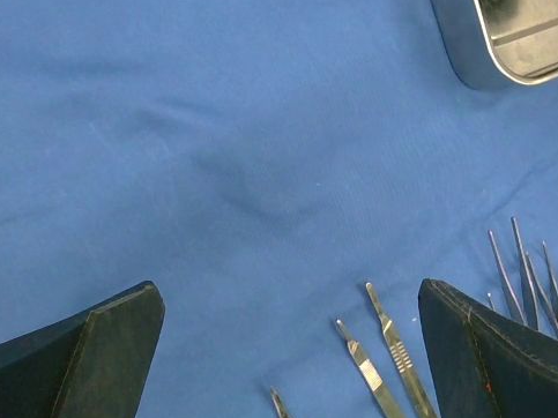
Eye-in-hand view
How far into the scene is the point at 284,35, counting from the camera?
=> 26.4 centimetres
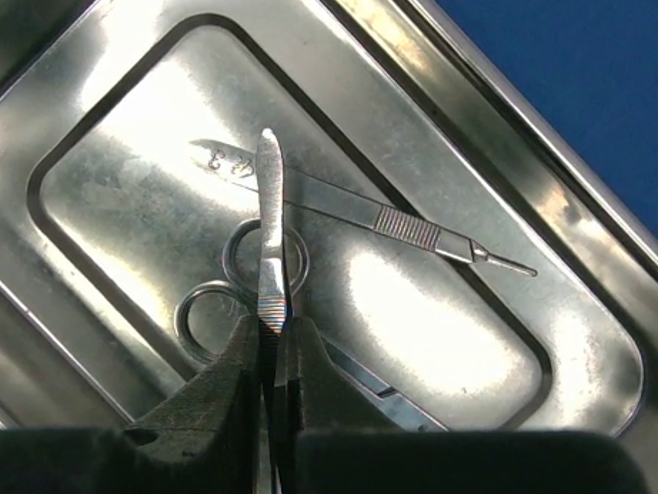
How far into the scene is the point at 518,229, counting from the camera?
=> 18.6 centimetres
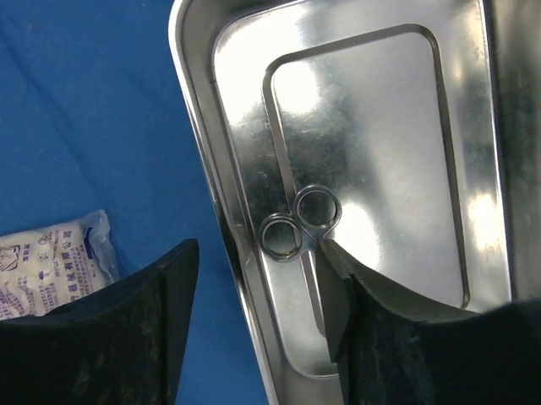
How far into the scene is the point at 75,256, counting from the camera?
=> 18.2 centimetres
